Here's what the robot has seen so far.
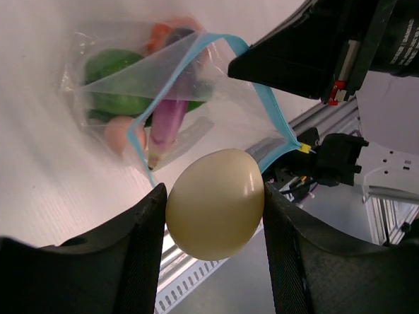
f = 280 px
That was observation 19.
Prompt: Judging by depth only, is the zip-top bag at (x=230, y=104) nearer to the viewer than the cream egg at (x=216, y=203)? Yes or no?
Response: no

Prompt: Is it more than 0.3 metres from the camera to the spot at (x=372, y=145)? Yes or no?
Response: yes

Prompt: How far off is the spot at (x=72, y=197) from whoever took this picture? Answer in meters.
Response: 0.345 metres

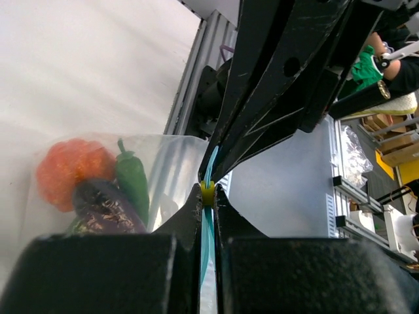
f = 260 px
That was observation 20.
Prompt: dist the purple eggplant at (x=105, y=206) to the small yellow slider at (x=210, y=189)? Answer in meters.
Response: 0.200 metres

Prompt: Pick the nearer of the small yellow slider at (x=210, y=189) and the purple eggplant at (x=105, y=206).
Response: the small yellow slider

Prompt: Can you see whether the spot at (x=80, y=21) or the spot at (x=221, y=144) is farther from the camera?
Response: the spot at (x=80, y=21)

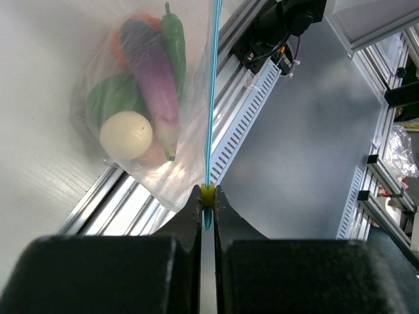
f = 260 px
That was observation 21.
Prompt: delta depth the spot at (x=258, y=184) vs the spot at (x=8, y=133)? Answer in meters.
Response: 0.191 metres

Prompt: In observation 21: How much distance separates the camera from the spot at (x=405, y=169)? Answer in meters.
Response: 1.017 metres

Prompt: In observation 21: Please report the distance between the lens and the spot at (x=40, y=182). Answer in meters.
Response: 0.288 metres

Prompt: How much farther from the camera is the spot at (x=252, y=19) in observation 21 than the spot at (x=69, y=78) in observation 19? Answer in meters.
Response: 0.190 metres

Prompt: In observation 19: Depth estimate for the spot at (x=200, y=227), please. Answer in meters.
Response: 0.130 metres

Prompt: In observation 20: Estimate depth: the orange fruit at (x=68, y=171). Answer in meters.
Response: 0.283 metres

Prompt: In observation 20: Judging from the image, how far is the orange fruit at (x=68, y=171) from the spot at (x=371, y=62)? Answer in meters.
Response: 1.353 metres

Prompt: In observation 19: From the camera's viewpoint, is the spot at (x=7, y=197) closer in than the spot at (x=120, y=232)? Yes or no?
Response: no

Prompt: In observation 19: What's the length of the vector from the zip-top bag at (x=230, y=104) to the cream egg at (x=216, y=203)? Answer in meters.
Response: 0.374 metres

